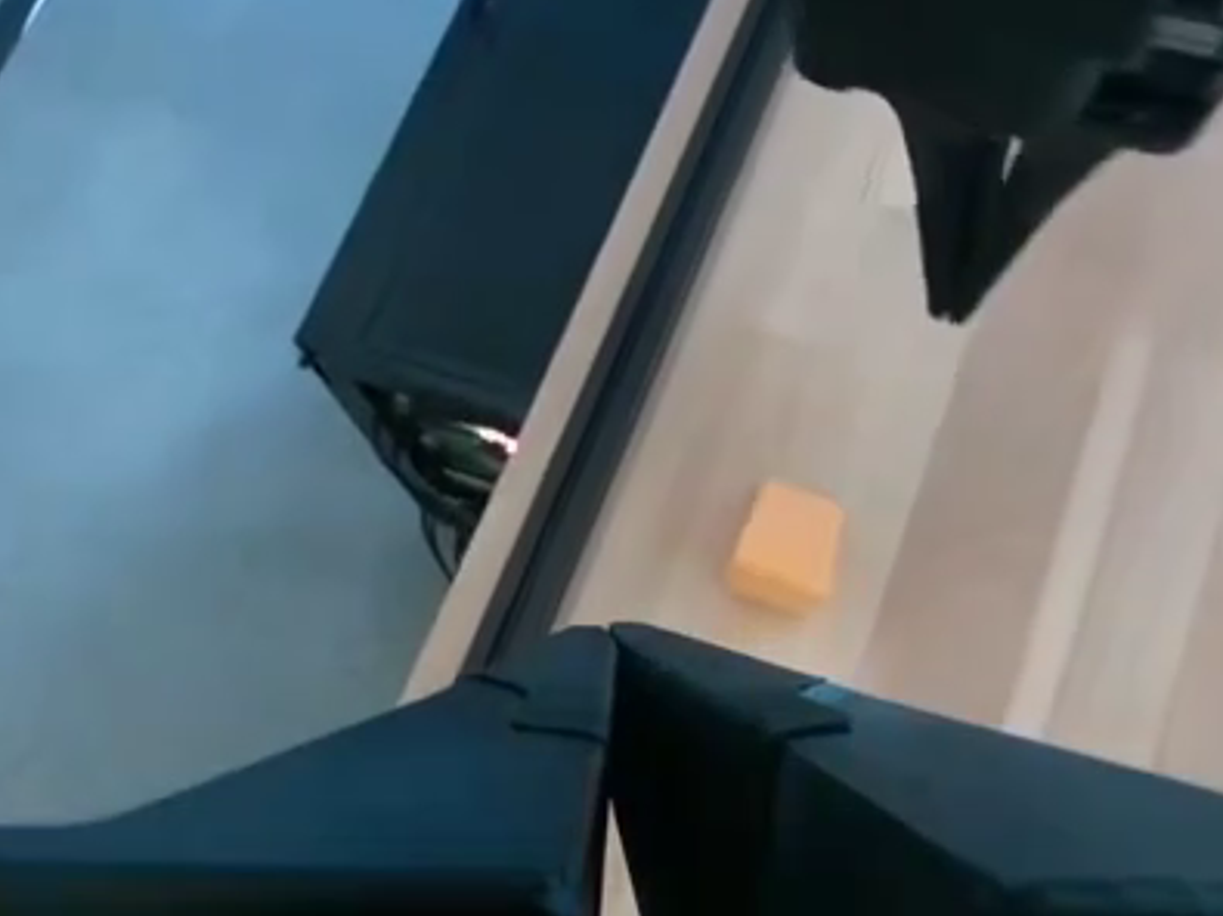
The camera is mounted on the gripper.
The orange block has a width of 3 cm.
Looking through the camera, the orange block is about 33 cm away.
